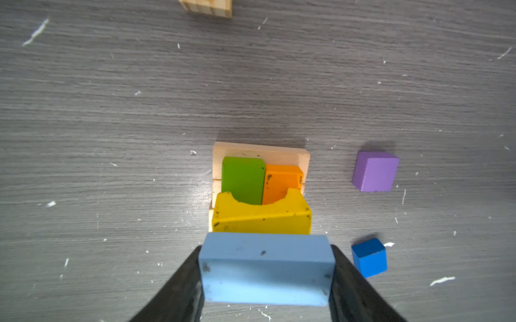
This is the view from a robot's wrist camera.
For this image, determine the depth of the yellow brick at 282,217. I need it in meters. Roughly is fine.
0.10 meters
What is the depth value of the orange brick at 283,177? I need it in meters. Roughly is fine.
0.13 meters
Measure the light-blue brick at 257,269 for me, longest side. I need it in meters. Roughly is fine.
0.06 meters
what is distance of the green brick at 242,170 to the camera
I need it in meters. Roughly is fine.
0.12 meters
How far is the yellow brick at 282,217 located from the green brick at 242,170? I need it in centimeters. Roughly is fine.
4 centimeters
